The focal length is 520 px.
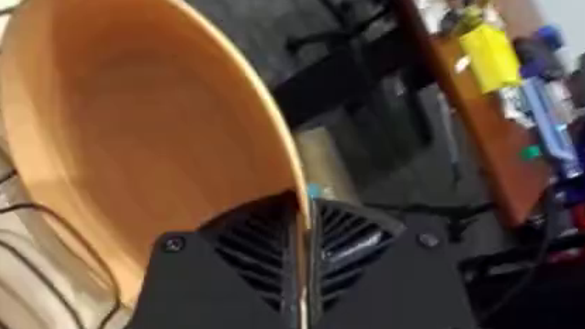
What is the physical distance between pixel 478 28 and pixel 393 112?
1.254 meters

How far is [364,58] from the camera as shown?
143.3 cm

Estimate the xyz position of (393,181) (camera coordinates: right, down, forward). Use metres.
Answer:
(0.471, 0.079, 2.389)

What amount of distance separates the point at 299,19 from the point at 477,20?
110.2 centimetres

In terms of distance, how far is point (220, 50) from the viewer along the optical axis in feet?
0.629

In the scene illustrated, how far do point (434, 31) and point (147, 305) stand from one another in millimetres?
1287

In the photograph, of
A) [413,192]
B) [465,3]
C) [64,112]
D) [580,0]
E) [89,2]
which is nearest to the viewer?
[89,2]

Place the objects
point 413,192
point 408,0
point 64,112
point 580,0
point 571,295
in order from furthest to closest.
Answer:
point 580,0 → point 413,192 → point 571,295 → point 408,0 → point 64,112

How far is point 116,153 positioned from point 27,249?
11.0 cm

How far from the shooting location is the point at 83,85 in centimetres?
22.7

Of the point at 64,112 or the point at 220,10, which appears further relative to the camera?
the point at 220,10

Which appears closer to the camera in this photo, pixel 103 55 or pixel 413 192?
pixel 103 55

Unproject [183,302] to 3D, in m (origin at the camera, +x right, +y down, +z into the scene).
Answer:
(-0.027, 0.035, 0.130)

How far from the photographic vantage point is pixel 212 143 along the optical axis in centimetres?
21.4

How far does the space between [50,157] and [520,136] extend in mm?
1560

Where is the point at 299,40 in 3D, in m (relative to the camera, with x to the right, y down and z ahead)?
(0.030, -0.535, 2.222)

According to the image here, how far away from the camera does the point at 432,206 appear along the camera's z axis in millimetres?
2569

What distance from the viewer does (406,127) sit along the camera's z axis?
268.6 cm

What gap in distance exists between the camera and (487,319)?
2.135 m

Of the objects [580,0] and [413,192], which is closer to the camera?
[413,192]

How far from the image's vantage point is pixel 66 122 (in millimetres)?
236

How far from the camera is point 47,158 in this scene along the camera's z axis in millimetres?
244
